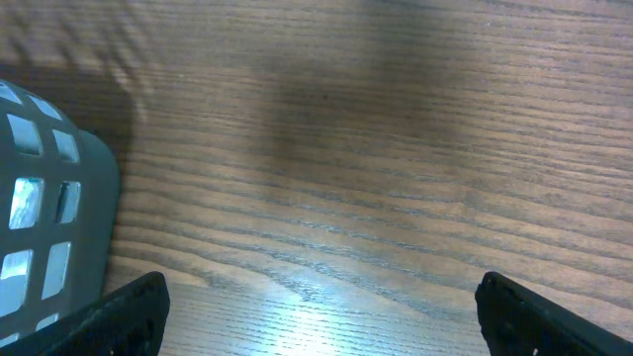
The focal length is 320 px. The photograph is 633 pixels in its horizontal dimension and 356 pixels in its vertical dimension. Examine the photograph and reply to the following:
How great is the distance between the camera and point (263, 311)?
0.20 metres

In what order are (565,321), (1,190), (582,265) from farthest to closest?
(582,265), (1,190), (565,321)

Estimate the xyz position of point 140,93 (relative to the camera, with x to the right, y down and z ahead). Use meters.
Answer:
(-0.120, -0.058, 0.216)

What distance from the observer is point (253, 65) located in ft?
0.69

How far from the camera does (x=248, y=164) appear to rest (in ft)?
0.68

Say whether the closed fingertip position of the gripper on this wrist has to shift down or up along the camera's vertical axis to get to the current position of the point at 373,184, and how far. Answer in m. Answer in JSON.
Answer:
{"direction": "up", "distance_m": 0.030}

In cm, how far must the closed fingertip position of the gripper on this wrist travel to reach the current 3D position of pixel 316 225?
10.4

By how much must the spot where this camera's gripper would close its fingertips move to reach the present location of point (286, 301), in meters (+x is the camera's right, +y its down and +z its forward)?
(-0.019, 0.042, 0.103)

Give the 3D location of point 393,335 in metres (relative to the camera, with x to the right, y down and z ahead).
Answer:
(0.044, 0.094, 0.191)

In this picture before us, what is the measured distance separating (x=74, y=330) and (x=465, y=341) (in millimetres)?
195

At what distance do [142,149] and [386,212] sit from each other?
0.16 meters

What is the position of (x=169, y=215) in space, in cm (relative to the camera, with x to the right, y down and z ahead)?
(-9.7, 2.4, 20.9)

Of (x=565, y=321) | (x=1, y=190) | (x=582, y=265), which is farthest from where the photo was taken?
(x=582, y=265)

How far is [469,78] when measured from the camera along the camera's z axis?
19.6 centimetres

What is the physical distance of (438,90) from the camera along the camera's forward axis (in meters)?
0.20

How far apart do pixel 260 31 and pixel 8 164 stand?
0.495 feet

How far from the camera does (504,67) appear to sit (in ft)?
0.64

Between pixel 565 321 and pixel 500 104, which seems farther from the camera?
pixel 500 104

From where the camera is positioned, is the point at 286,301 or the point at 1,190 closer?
the point at 1,190

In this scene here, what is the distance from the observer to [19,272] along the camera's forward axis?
0.476 ft

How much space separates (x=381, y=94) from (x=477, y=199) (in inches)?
3.39

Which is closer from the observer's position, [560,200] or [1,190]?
[1,190]

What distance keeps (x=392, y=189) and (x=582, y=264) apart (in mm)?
117

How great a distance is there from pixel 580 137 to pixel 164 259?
26.7cm

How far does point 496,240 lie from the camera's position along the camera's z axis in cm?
18.9

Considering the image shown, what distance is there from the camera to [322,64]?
205mm

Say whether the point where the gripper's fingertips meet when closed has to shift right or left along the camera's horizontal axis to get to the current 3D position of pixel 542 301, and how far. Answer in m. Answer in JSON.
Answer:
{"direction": "right", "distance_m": 0.053}
